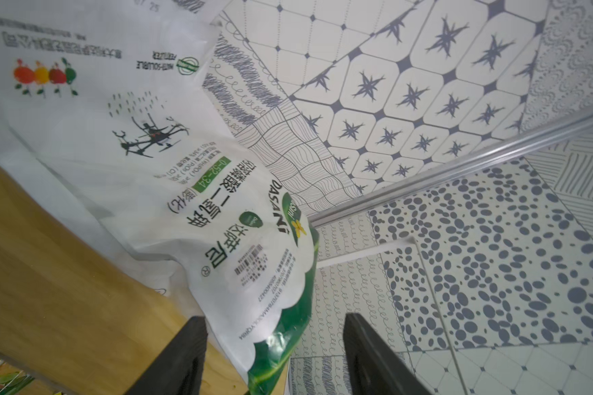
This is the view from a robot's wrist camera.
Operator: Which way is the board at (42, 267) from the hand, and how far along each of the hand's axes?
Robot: Left by 11.8 cm, then up by 0.6 cm, then forward by 2.6 cm.
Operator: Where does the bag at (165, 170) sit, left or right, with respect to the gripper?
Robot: Left.
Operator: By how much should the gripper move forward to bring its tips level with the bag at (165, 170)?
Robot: ~9.3 cm.
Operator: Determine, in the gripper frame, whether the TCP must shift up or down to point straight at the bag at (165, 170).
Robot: Up.
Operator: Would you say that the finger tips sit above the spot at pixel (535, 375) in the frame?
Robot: Yes.
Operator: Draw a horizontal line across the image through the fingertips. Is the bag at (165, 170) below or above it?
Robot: Above.
